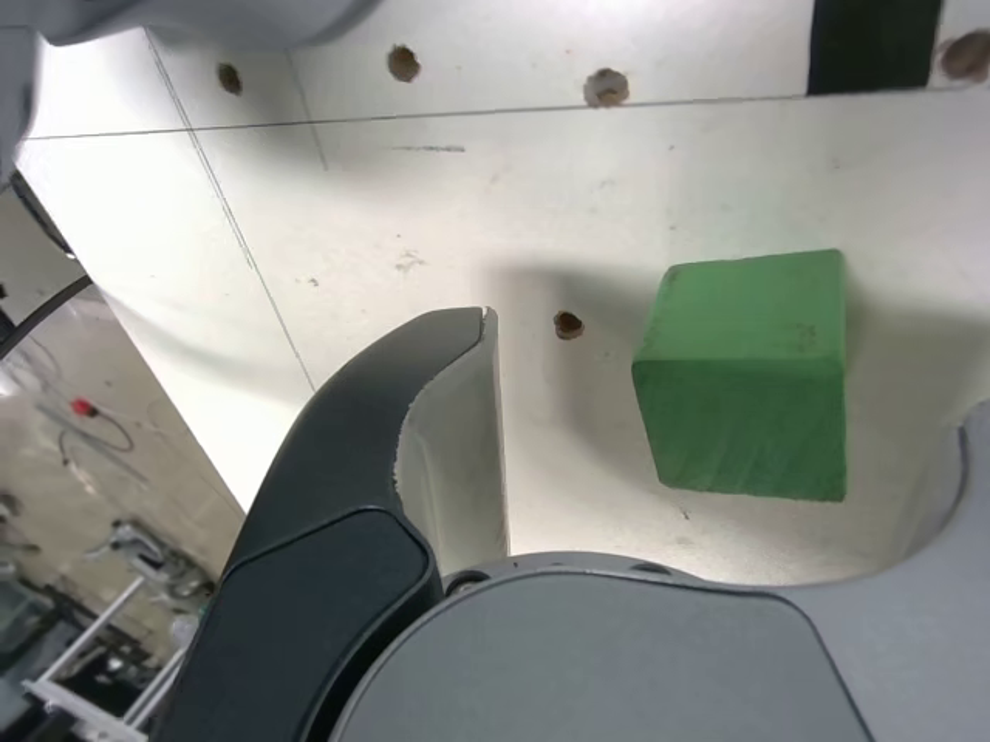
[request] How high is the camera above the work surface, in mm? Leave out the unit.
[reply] 141
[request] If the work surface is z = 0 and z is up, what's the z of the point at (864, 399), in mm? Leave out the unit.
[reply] 0
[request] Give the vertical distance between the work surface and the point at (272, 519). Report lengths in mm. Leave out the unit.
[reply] 113
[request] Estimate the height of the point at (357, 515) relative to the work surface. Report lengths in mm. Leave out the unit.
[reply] 109
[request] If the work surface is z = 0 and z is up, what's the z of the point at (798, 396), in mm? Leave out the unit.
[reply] 40
